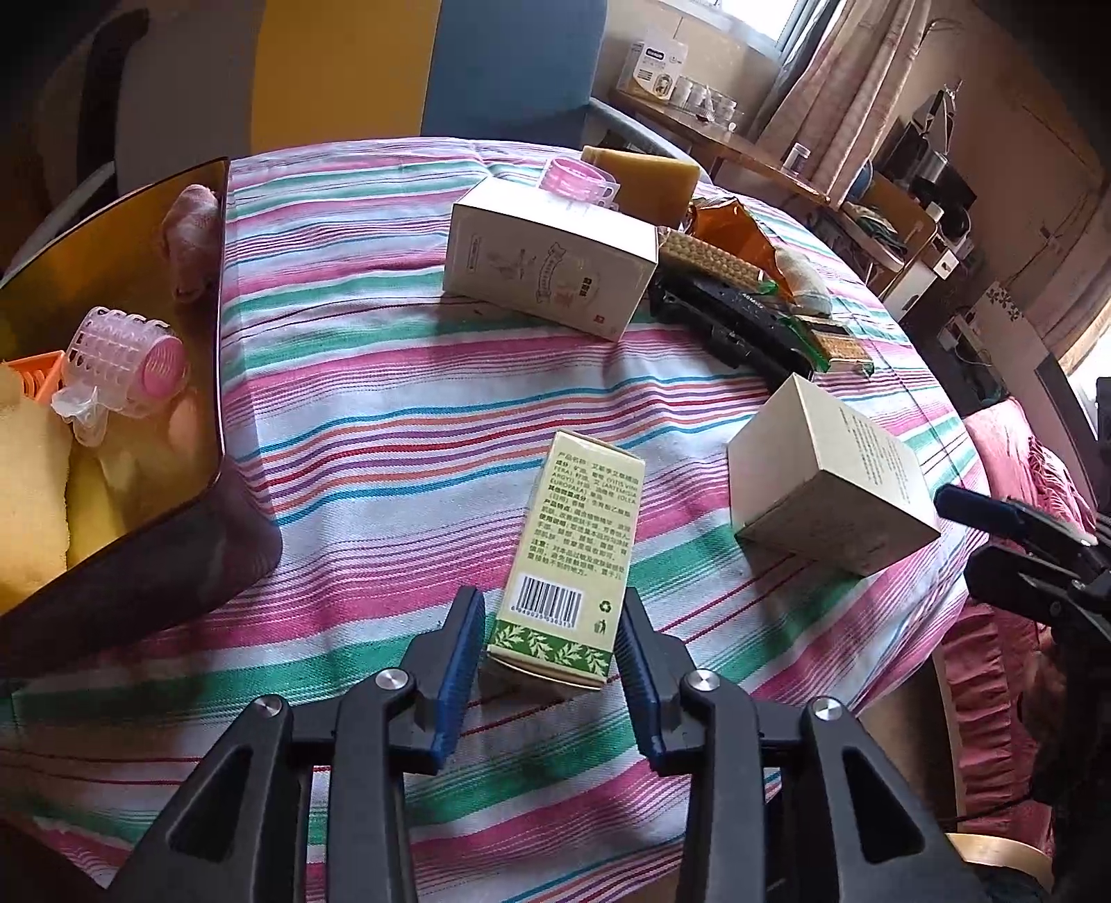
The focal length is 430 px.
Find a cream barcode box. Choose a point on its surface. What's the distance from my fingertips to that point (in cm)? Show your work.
Where the fingertips would meet: at (546, 596), depth ~ 13.1 cm
Cream barcode box: at (564, 590), depth ~ 10.3 cm
Forward = object depth - fingertip depth = 10.3 - 13.1 = -2.8 cm
Right of the fingertips ~ 0.5 cm
Down from the fingertips ~ -0.9 cm
Distance = sqrt(forward**2 + right**2 + down**2) = sqrt((-2.8)**2 + 0.5**2 + (-0.9)**2) = 3.0 cm
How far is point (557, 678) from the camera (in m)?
0.095
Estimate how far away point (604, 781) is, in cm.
10.6
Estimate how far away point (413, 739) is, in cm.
6.6
